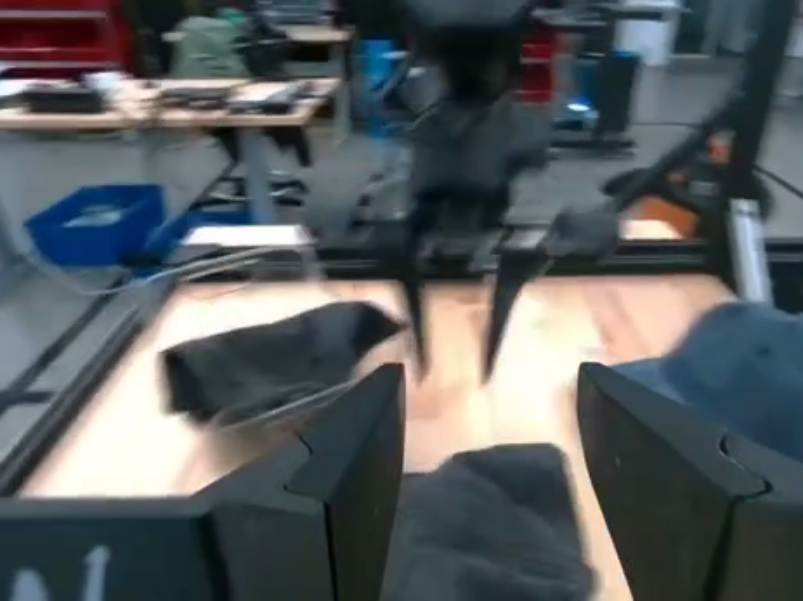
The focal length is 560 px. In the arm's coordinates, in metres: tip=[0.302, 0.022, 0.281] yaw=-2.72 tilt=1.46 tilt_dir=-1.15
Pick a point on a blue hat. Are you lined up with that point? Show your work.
Blue hat: pixel (757, 373)
Going straight down, the gripper lands: below the picture
Error right in the picture: about 0.232 m
Error up in the picture: about 0.277 m
Picture right, in the arm's axes = (cos(yaw), sin(yaw)) = (cos(-2.72), sin(-2.72)) = (-0.912, -0.409)
Picture up, in the arm's axes = (-sin(yaw), cos(yaw)) = (0.409, -0.912)
Move = error right * picture right + error up * picture up = 0.232 * (-0.912, -0.409) + 0.277 * (0.409, -0.912) = (-0.098, -0.348) m
New position = tip + move = (0.302, 0.022) + (-0.098, -0.348) = (0.204, -0.326) m
Distance to move = sqrt((-0.098)^2 + (-0.348)^2) = 0.362 m
Lined up (within 0.02 m)? 0.362 >= 0.02, so no
